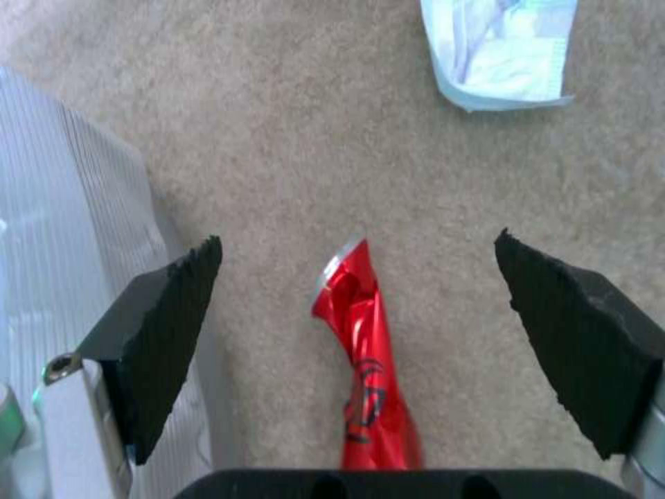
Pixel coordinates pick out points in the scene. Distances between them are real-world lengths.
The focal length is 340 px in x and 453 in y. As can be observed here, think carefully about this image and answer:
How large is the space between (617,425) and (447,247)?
6.52 inches

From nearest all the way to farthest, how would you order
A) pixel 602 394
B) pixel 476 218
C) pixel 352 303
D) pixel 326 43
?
pixel 602 394 < pixel 352 303 < pixel 476 218 < pixel 326 43

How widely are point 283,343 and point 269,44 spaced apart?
214 mm

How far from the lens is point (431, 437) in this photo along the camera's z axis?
0.215m

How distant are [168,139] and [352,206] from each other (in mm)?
199

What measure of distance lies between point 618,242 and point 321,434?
8.43 inches

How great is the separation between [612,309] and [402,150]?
0.196 m

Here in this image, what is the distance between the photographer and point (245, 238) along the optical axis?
0.933ft

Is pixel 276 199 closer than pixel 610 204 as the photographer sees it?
No

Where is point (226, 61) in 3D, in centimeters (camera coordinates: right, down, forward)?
(-10.7, -14.1, 33.4)

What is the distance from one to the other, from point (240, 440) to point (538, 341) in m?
0.215

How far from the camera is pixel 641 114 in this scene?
223 mm

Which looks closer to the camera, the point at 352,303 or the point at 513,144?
the point at 352,303

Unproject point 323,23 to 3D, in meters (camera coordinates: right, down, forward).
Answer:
(-0.011, -0.158, 0.311)

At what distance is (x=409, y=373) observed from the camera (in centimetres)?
22.7

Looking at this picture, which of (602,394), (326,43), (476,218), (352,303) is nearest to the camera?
(602,394)

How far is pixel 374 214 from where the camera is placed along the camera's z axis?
0.846 feet

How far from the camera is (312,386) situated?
0.243m

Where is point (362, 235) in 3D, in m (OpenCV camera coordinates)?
(0.021, -0.009, 0.257)

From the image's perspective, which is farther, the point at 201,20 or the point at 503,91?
the point at 201,20

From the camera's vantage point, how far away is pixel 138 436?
7.6 centimetres

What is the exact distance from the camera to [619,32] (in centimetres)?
23.7

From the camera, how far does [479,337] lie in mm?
221
